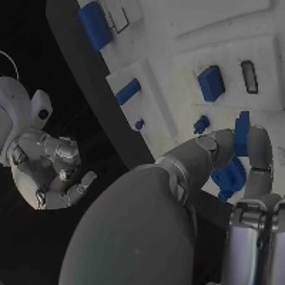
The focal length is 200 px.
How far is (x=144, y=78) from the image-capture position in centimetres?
26.0

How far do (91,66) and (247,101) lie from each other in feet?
1.364

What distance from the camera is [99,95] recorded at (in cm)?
56.1

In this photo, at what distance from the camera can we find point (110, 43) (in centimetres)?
31.3

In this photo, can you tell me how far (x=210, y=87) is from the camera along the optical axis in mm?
151

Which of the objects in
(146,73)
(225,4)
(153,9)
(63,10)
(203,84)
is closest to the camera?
(225,4)

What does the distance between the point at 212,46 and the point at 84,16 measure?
0.206 m

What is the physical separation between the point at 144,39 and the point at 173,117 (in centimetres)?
9.6

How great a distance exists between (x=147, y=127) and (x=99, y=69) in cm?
19.3

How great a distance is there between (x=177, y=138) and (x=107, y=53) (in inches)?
6.94

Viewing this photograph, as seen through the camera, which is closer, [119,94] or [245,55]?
[245,55]

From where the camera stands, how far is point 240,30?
0.123 m

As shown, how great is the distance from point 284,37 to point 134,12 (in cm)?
16.0

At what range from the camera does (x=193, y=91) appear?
198 millimetres

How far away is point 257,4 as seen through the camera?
9.6 centimetres

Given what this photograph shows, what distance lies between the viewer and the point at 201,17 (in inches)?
5.46

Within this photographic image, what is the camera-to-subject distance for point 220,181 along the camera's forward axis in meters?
0.223

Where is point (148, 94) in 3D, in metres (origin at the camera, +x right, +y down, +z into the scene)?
(0.008, -0.053, 0.272)

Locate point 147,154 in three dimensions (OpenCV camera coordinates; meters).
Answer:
(0.012, 0.024, 0.488)

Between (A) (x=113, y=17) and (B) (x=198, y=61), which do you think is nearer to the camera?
(B) (x=198, y=61)

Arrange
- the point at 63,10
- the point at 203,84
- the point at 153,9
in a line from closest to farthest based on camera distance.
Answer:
1. the point at 203,84
2. the point at 153,9
3. the point at 63,10

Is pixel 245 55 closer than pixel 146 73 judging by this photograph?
Yes

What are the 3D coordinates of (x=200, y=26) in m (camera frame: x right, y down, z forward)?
(0.042, -0.077, 0.144)
